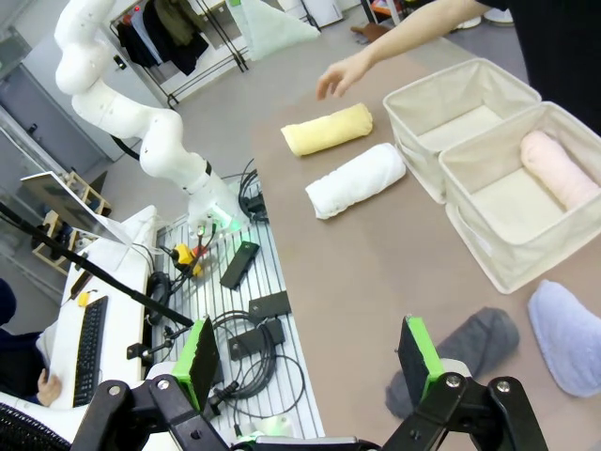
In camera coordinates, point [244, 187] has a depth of 1123 millimeters.
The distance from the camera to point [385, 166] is 670 millimeters.
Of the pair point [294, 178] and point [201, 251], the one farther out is point [201, 251].
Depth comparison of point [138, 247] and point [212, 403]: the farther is point [138, 247].
